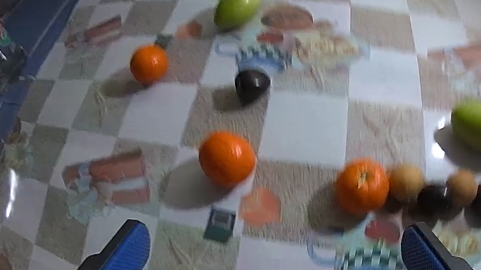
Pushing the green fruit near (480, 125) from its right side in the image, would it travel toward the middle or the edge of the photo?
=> the middle
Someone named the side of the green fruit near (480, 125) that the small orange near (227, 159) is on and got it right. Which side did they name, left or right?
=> left
